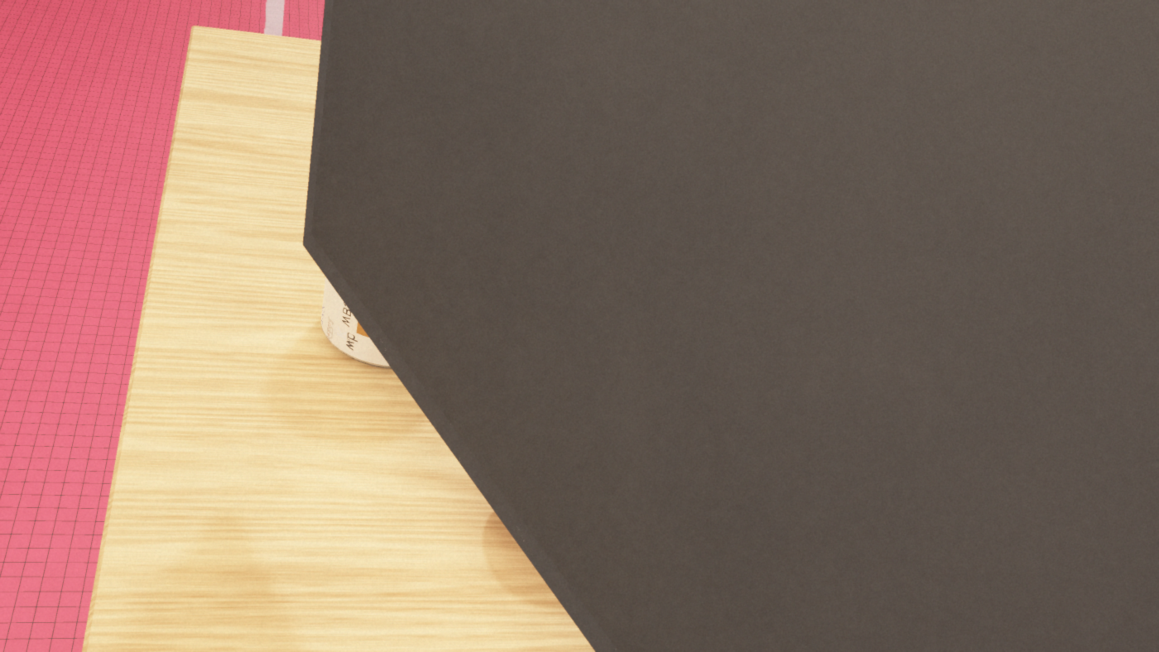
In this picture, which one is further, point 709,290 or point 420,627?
point 420,627

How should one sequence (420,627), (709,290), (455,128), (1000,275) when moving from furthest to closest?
1. (420,627)
2. (455,128)
3. (709,290)
4. (1000,275)

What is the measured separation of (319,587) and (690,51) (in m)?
0.306

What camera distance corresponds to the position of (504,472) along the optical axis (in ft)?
1.306

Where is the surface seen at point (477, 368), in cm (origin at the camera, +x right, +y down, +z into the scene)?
(-3.4, 1.4, 40.3)

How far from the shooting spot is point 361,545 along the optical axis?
0.523m

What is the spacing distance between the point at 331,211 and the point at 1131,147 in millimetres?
349

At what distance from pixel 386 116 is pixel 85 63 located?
102.60 inches

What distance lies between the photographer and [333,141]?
0.476 meters

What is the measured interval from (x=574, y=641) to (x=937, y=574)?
0.917ft

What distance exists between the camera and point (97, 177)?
92.73 inches

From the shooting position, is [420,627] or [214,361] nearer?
[420,627]

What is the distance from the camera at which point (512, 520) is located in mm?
399

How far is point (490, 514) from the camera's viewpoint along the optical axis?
55.6 centimetres

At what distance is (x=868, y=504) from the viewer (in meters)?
0.260

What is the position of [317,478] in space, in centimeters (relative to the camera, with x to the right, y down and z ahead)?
(-12.1, 7.0, 55.2)

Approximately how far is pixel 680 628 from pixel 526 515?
0.263 ft

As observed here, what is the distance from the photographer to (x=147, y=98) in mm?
2673

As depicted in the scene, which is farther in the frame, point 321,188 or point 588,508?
point 321,188

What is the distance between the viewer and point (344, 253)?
483 mm

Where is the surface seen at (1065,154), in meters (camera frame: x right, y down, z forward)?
(0.084, -0.030, 0.208)

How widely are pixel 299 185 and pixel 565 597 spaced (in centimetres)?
46.4

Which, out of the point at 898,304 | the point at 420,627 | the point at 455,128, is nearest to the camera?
the point at 898,304
